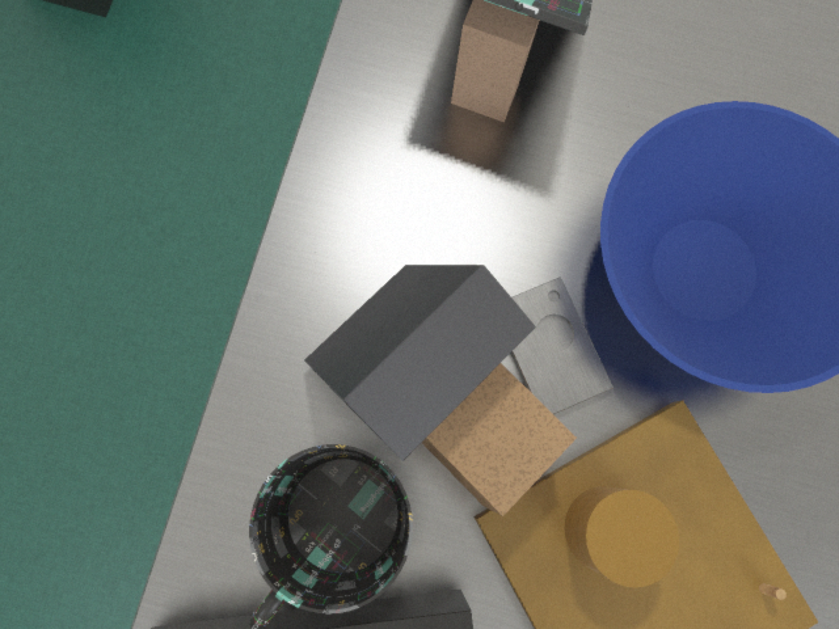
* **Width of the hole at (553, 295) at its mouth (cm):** 0.9
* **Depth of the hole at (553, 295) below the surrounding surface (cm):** 0.4
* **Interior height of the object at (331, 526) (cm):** 8.8
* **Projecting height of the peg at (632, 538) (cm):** 5.4
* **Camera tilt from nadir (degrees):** 12
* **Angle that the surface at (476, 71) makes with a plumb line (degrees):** 0
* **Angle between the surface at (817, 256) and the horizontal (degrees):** 51
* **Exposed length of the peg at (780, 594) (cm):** 2.1
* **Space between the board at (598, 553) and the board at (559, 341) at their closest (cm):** 2.9
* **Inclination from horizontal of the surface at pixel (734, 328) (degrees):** 50
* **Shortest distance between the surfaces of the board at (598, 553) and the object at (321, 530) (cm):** 4.7
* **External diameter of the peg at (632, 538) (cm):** 5.4
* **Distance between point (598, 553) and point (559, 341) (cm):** 15.1
